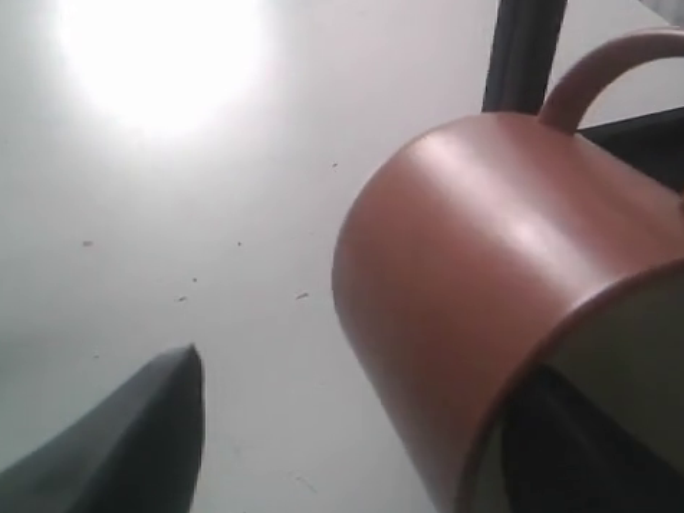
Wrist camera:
range to the point at (5, 347) = 0.422 meters
closer to viewer the point at (210, 388) vs the point at (69, 199) = The point at (210, 388)
straight-line distance the point at (62, 269) to the point at (69, 199) = 0.070 meters
far object the point at (75, 72) vs the point at (62, 269) = The point at (75, 72)
